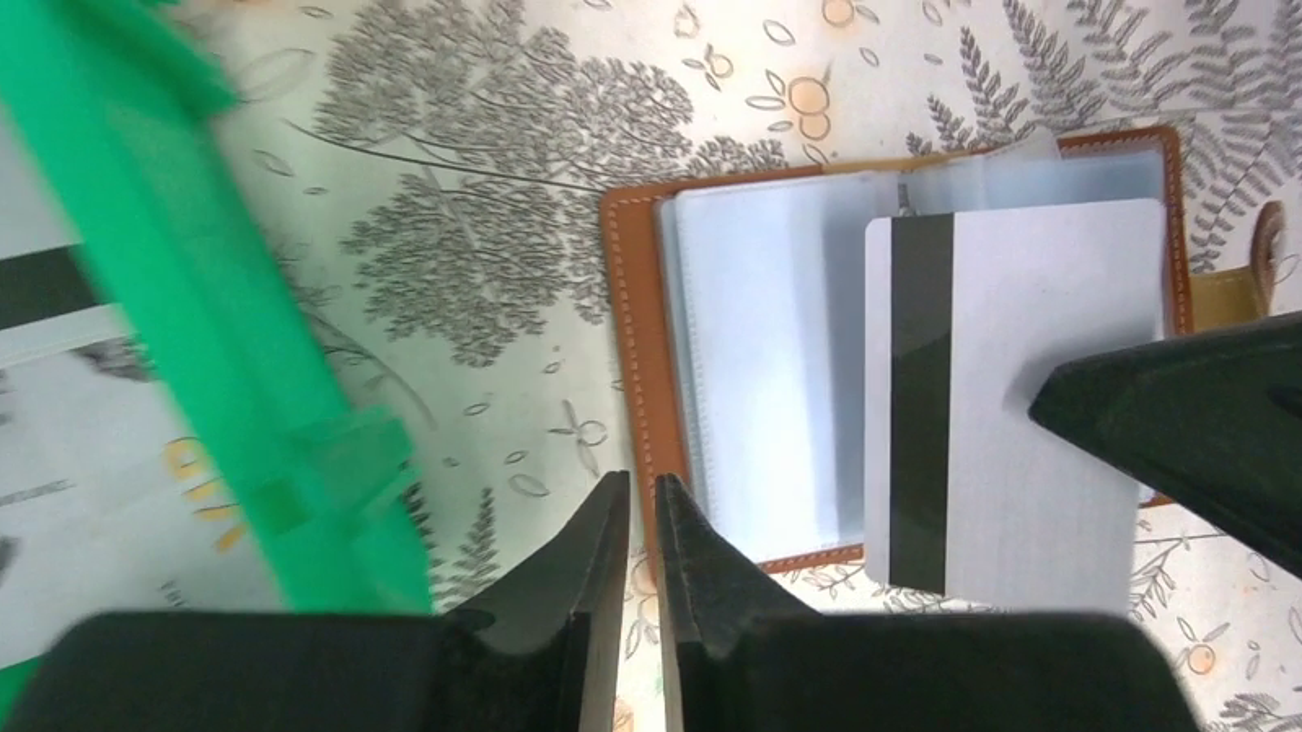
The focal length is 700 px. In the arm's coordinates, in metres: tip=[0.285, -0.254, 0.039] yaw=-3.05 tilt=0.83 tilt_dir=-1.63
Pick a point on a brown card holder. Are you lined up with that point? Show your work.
Brown card holder: pixel (628, 202)
Spot straight below the gripper: (625, 465)
Gap right in the picture ≈ 0.000 m
Gap up in the picture ≈ 0.067 m
Picture right, in the arm's axes = (cos(yaw), sin(yaw)) = (cos(-3.05), sin(-3.05)) = (-0.996, -0.091)
Picture up, in the arm's axes = (-sin(yaw), cos(yaw)) = (0.091, -0.996)
Move = gap right × picture right + gap up × picture up = 0.000 × (-0.996, -0.091) + 0.067 × (0.091, -0.996) = (0.006, -0.067) m
Target = tip + move = (0.285, -0.254) + (0.006, -0.067) = (0.291, -0.321) m
Length of the move = √(0.006² + (-0.067)²) = 0.067 m
Lined up (within 0.02 m)? 0.067 ≥ 0.02, so no
